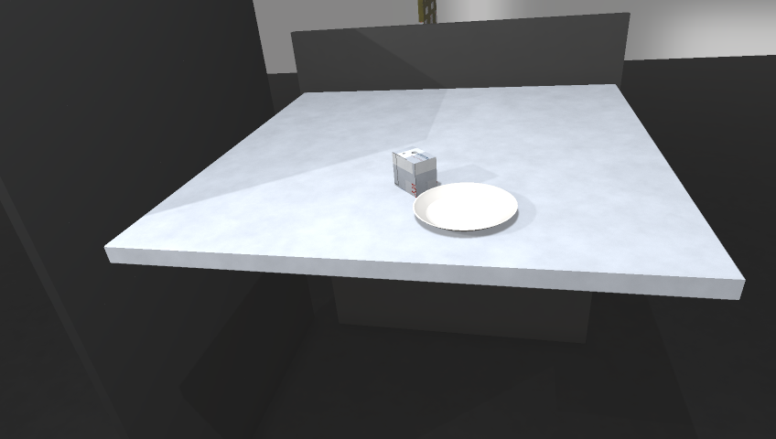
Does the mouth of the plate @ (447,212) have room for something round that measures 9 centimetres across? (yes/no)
Yes

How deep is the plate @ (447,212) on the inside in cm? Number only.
1

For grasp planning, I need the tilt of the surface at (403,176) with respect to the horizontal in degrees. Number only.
90

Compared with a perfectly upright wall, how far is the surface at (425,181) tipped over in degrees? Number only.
0

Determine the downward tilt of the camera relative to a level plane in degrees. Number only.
29

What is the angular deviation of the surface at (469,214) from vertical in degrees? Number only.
90

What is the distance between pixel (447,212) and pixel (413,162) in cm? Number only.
9

